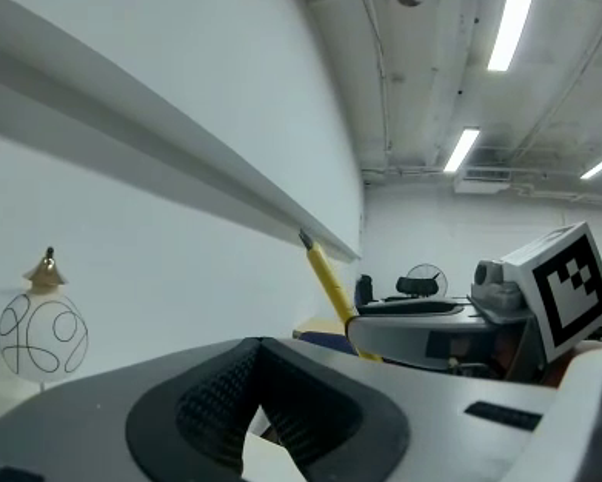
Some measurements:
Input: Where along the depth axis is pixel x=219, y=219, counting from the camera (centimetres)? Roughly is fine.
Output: about 79 centimetres
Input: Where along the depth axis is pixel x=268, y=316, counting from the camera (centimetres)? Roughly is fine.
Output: about 123 centimetres
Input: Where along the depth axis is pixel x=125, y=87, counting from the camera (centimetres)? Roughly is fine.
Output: about 30 centimetres
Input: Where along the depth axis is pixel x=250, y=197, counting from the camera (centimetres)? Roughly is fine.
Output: about 98 centimetres
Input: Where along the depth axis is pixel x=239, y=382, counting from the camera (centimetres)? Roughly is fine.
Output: about 8 centimetres
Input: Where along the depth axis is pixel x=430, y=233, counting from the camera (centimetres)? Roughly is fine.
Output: about 414 centimetres
